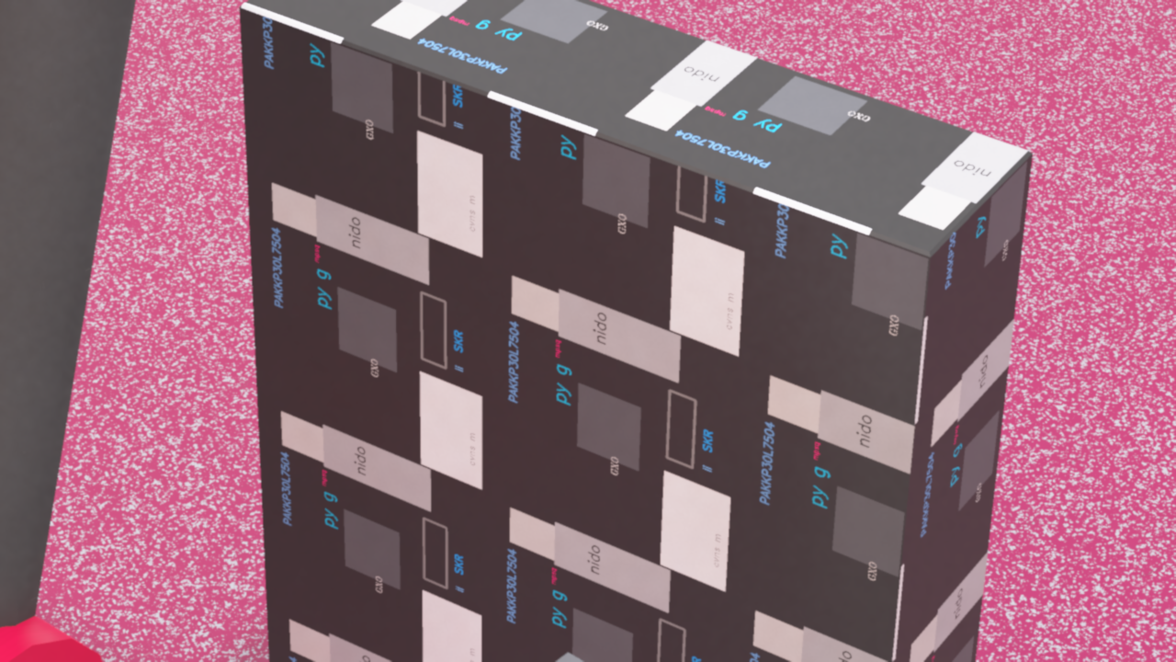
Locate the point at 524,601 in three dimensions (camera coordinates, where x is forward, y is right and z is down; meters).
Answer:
(0.979, -0.018, 0.076)

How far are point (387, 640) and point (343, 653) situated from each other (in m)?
0.02

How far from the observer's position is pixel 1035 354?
1.27 m

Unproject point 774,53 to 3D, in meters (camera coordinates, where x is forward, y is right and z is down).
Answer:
(1.434, 0.076, -0.114)

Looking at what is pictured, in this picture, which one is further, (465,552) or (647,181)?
(465,552)

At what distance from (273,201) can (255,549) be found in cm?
24.7

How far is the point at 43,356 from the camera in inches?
34.76

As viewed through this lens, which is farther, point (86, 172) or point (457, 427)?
point (457, 427)

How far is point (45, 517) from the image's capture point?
0.91 meters

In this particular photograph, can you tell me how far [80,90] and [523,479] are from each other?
0.18 metres

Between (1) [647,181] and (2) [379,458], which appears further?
(2) [379,458]

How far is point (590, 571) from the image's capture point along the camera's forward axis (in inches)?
37.68

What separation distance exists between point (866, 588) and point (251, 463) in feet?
1.19

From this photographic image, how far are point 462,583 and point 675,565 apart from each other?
0.259ft

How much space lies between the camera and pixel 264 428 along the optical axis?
1.00m

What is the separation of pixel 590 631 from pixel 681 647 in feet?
0.10

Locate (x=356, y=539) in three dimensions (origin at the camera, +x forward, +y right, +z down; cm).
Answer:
(100.5, -6.7, 6.0)

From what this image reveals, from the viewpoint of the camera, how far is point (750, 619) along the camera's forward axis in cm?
93.2

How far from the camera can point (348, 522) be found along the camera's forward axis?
1.00 m

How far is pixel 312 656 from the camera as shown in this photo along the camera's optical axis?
104.4cm

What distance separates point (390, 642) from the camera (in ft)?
3.35
